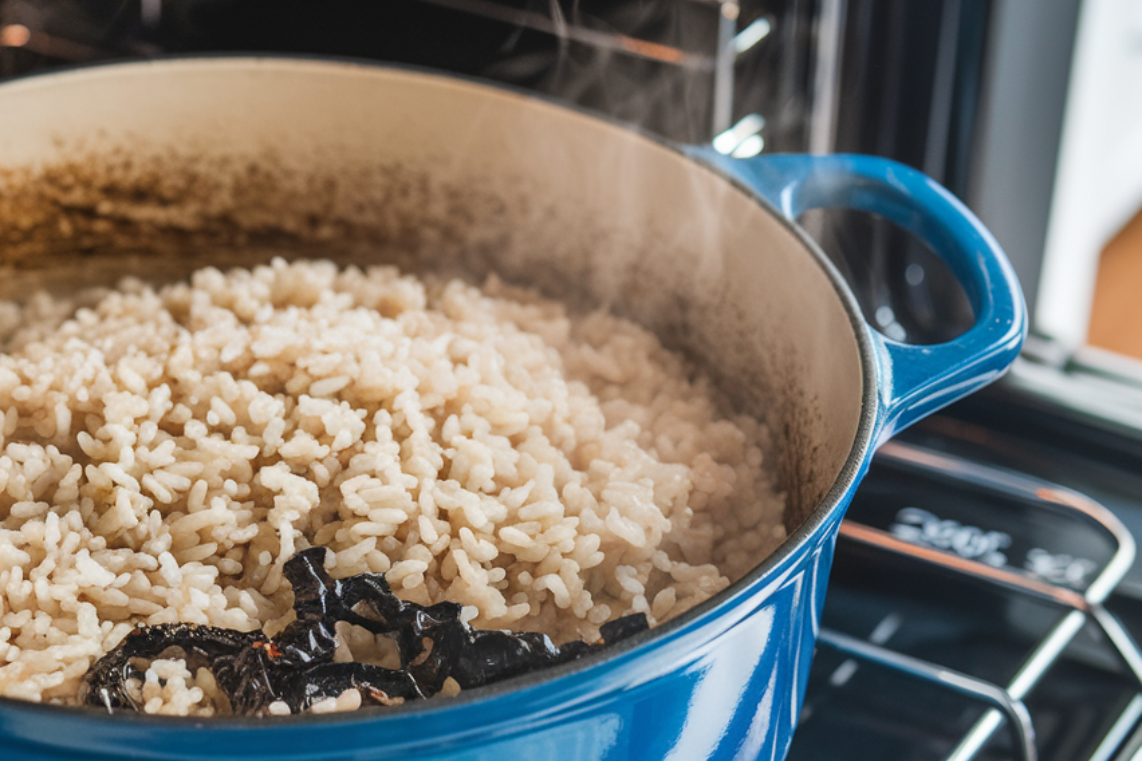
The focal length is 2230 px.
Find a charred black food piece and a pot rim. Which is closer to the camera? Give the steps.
Charred black food piece: pixel (312, 649), depth ≈ 49.4 cm
Pot rim: pixel (527, 685), depth ≈ 41.7 cm
Depths: 41.7 < 49.4
Closer to the camera: pot rim
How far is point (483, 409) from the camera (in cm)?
56.8
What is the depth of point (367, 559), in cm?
52.4
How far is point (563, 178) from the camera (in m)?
0.638
